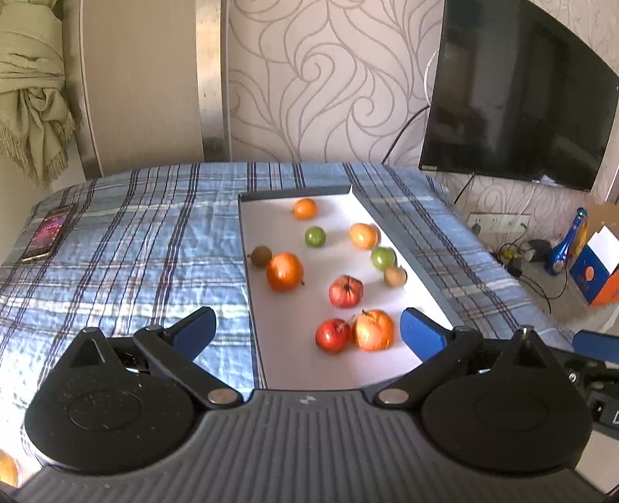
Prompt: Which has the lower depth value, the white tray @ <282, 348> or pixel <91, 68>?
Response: the white tray @ <282, 348>

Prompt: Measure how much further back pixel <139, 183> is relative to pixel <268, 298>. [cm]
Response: 18.1 centimeters

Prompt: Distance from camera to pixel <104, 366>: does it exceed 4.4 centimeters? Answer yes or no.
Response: yes

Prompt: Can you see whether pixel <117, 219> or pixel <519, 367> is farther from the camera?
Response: pixel <117, 219>

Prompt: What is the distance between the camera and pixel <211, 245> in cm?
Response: 36.2 centimeters

